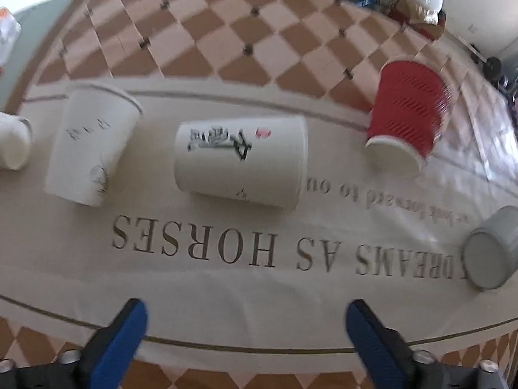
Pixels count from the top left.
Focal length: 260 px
Which direction, right or left, gets the red cup near (x=410, y=113) over to the white cup near (x=244, y=159)? left
Quick one: the white cup near (x=244, y=159) wider than 10 centimeters? No.
